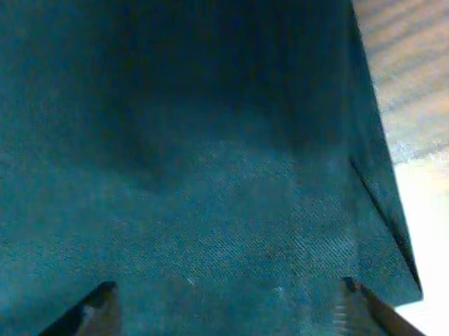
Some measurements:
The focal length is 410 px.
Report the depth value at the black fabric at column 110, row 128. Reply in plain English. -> From where the picture was taken, the black fabric at column 110, row 128 is about 12.2 cm away.
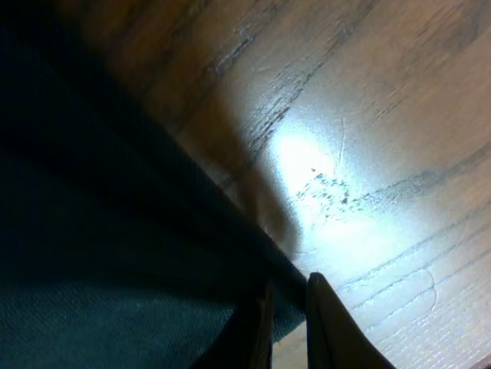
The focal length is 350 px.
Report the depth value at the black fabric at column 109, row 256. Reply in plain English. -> From where the picture was taken, the black fabric at column 109, row 256 is about 8.2 cm away.
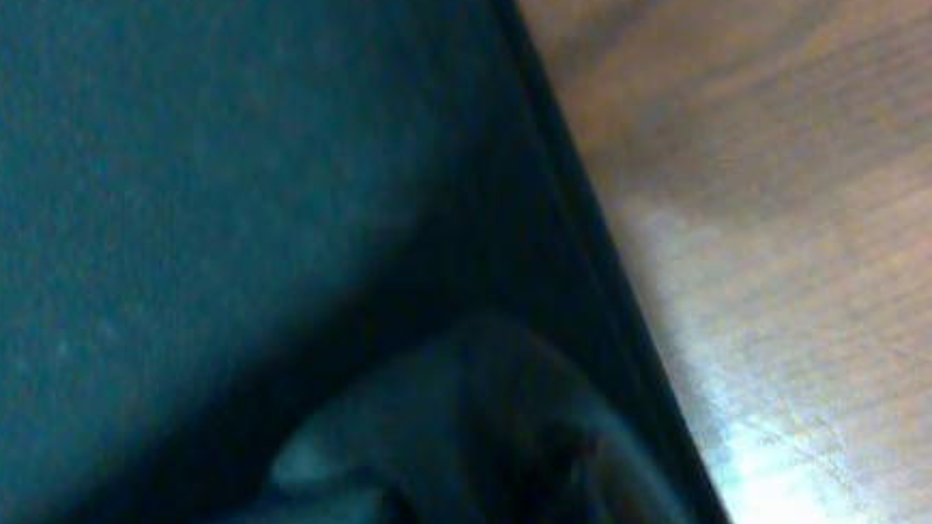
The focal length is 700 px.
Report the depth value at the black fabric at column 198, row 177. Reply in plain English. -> From where the picture was taken, the black fabric at column 198, row 177 is about 14.9 cm away.
